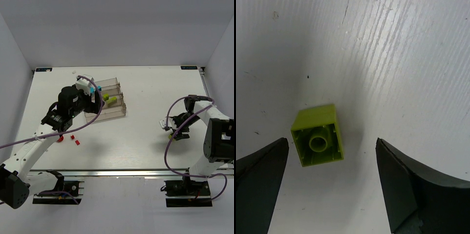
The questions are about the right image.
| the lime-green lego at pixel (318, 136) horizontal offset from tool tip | Left 0.008 meters. |
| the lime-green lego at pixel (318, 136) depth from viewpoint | 0.133 meters. |
